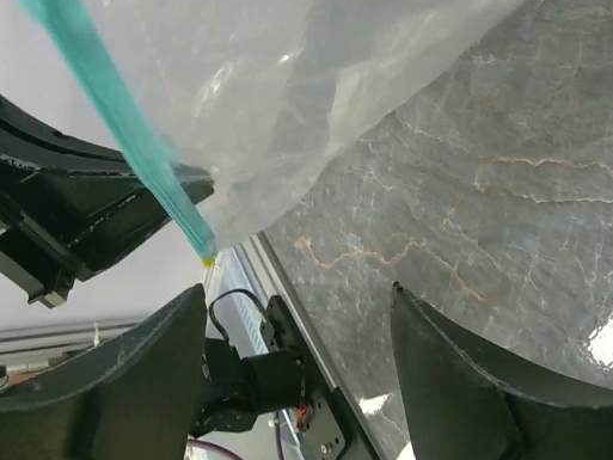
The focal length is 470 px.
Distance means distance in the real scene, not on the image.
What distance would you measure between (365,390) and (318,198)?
0.644 feet

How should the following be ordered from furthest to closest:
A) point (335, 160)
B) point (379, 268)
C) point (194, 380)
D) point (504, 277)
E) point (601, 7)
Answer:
point (335, 160) > point (379, 268) > point (504, 277) > point (601, 7) > point (194, 380)

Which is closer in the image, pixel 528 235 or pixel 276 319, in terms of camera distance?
pixel 528 235

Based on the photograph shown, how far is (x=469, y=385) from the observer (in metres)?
0.078

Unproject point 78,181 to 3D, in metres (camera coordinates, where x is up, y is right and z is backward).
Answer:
(0.024, -0.113, -0.230)

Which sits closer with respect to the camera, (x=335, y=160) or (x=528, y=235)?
(x=528, y=235)

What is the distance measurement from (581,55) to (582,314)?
0.142m

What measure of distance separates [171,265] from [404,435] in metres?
0.507

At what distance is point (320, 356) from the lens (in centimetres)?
49.5

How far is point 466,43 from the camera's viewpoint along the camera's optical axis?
320 millimetres

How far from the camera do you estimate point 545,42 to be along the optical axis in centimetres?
27.1

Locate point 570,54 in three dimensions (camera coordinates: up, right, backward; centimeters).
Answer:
(9.8, 14.7, -25.8)

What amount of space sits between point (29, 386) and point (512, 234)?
11.06 inches

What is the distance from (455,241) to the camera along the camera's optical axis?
1.095 feet

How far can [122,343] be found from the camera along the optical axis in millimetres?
97

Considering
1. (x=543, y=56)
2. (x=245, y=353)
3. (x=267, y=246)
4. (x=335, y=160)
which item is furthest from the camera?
(x=245, y=353)

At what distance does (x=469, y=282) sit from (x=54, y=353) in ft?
2.194

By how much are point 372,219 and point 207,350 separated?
0.677ft

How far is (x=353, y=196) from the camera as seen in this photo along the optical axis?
44.0 centimetres

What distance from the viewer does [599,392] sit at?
0.222 ft

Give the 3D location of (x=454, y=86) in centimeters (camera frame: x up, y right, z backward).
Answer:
(10.1, 10.5, -33.0)

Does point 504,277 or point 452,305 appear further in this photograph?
point 452,305

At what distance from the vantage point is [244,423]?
0.461 metres
